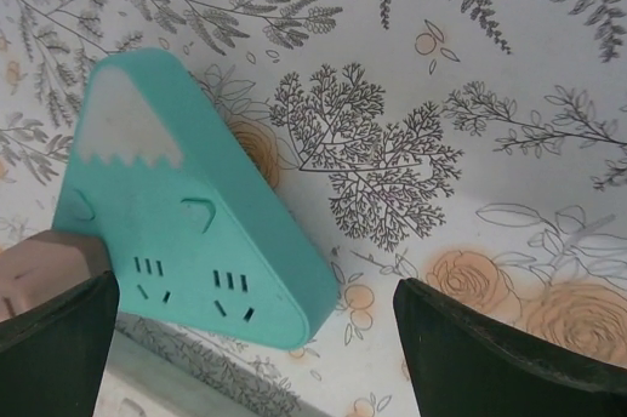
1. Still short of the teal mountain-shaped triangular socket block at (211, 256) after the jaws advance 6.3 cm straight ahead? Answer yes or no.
no
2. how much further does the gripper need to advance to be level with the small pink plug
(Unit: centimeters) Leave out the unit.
3.2
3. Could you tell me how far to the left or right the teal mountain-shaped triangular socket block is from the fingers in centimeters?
1.8 left
